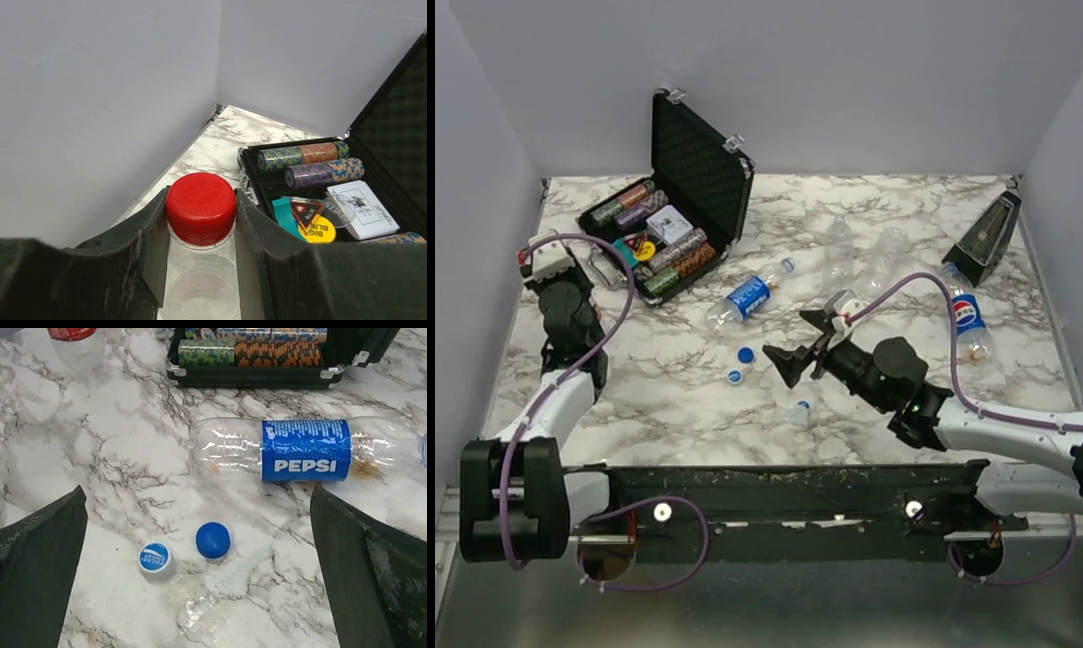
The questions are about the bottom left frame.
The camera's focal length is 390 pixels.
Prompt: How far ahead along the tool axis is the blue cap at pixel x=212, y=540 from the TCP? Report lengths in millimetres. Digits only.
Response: 76

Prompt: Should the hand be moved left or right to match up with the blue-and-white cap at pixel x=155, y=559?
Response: left

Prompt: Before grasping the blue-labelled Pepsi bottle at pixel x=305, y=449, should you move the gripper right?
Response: Yes.

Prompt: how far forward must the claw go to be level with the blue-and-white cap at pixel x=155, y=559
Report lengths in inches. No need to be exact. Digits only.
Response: 2

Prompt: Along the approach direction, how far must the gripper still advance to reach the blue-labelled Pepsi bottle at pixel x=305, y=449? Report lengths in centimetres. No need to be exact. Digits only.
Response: 14

